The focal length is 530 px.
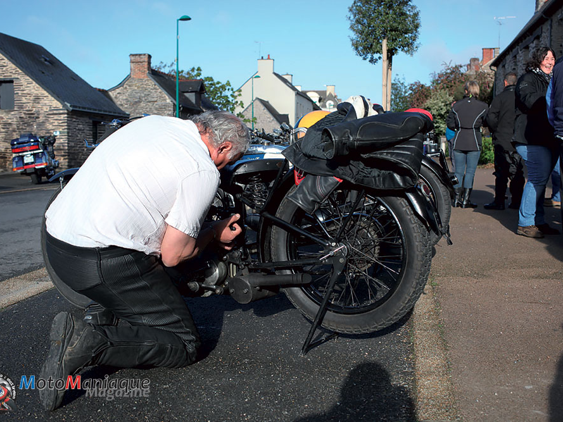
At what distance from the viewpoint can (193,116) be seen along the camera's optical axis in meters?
3.06

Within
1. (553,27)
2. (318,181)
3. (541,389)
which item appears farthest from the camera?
(553,27)

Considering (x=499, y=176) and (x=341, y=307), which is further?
(x=499, y=176)

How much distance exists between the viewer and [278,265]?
9.88ft

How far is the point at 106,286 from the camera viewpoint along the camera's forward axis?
263cm

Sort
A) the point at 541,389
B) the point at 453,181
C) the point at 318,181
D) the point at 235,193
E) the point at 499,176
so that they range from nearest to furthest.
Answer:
the point at 541,389, the point at 318,181, the point at 235,193, the point at 453,181, the point at 499,176

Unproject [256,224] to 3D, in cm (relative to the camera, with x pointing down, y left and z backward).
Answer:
(9, 17, -347)

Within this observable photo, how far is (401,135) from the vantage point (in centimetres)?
262

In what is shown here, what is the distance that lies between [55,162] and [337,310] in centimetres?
1754

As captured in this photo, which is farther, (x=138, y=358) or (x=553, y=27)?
(x=553, y=27)

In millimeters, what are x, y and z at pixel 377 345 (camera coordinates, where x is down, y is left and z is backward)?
(760, -542, -2995)

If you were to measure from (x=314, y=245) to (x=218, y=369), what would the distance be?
1104mm

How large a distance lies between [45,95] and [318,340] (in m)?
29.4

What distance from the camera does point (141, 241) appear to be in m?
2.64

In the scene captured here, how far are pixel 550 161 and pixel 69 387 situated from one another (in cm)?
528

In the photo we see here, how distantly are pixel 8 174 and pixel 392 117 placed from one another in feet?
82.1

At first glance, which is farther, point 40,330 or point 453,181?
point 453,181

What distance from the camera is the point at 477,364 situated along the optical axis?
263 cm

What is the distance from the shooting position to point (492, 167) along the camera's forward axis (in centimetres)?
1856

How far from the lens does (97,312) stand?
2857mm

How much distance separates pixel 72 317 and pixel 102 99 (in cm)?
3332

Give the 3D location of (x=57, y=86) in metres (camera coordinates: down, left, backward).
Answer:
(-7.05, 12.62, -30.07)

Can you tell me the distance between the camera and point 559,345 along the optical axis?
2.82 m
